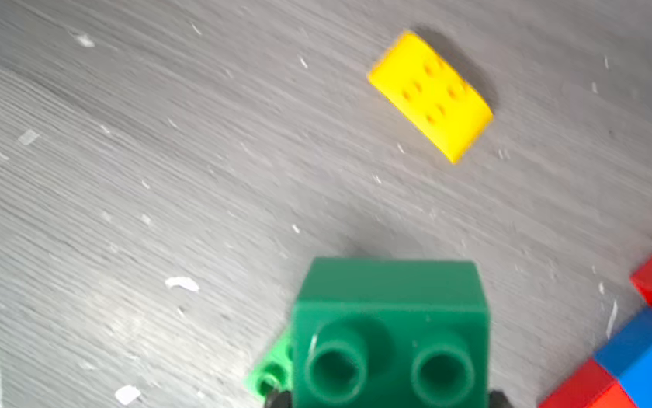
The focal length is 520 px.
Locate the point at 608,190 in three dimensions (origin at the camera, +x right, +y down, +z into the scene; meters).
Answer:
(0.147, -0.006, 0.258)

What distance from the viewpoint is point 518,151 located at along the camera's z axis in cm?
26.4

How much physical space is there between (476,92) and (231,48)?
0.438ft

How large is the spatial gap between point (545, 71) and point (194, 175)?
194 mm

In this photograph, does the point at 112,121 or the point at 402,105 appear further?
the point at 112,121

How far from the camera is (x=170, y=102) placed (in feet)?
0.96

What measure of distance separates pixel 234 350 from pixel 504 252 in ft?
0.49

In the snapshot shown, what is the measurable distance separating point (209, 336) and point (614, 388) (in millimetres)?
200

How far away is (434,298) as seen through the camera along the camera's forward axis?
3.33 inches

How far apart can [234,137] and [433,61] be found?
0.371 ft

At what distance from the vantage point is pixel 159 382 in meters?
0.30

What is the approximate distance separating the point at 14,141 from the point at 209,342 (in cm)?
14.6

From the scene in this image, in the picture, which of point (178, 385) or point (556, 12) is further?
point (178, 385)

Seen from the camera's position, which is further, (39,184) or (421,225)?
(39,184)

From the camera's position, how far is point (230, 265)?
292 millimetres

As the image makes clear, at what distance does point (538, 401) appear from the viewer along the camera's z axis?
27.1cm

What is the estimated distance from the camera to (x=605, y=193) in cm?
25.8

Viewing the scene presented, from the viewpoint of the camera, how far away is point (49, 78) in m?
0.30

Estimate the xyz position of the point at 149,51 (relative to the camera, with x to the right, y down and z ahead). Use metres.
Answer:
(-0.095, -0.079, 0.292)

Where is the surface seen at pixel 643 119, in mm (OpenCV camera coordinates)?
(167, -41, 252)

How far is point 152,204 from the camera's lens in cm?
29.7
